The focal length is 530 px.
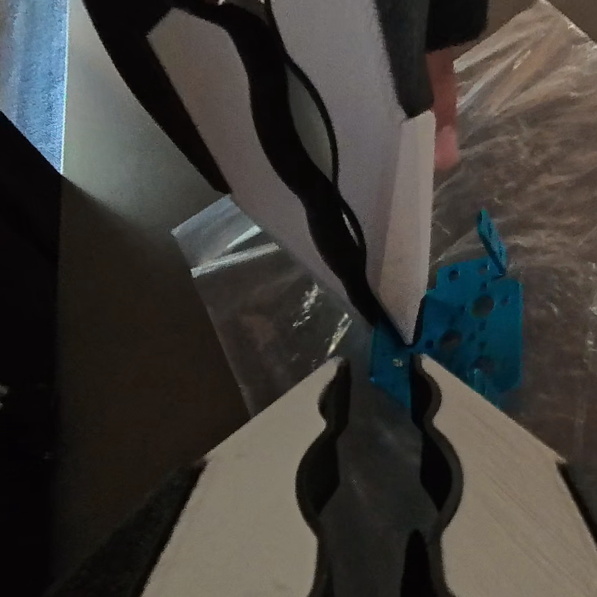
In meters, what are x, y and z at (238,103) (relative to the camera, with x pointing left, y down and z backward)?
(0.012, -0.046, -0.152)

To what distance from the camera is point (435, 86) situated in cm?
16.5

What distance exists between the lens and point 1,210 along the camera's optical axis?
262 mm

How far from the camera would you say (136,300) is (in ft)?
0.80

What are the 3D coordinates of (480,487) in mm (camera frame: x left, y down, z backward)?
(-31, 32, -81)

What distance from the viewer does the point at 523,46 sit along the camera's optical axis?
0.727 ft

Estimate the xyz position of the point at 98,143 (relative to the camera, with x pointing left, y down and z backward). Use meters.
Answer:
(0.096, -0.071, -0.315)

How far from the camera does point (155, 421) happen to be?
0.21 m

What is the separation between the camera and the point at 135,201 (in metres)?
0.28

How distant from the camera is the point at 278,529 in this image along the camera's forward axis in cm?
7.7

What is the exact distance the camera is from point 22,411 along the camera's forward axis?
0.734 feet

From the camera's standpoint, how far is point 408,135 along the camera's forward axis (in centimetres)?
13.3
